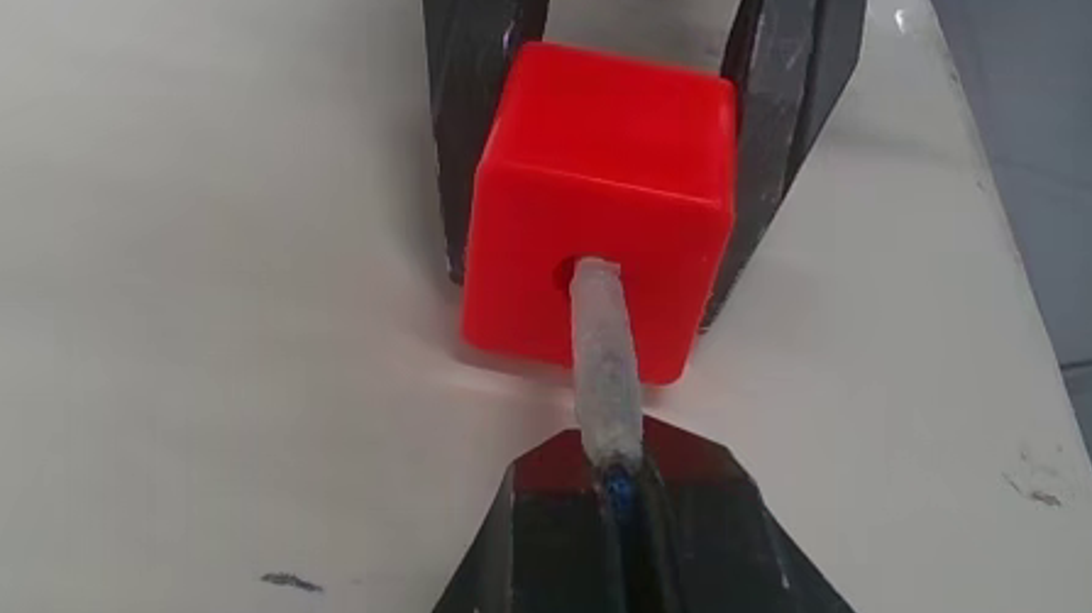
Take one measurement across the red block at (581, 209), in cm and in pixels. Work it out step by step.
Actual size: about 2.9 cm
Endpoints: (475, 189), (729, 238)
Size in pixels = sqrt((729 - 475)^2 + (238 - 189)^2) = 259 px
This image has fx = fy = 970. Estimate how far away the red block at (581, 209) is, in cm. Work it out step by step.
Depth = focal length * actual size / size in pixels = 970 * 2.9 / 259 = 10.9 cm
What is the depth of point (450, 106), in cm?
12.2
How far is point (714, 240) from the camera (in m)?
0.109
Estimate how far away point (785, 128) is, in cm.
12.0
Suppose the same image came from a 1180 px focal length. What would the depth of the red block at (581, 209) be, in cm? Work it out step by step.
Depth = focal length * actual size / size in pixels = 1180 * 2.9 / 259 = 13.2 cm
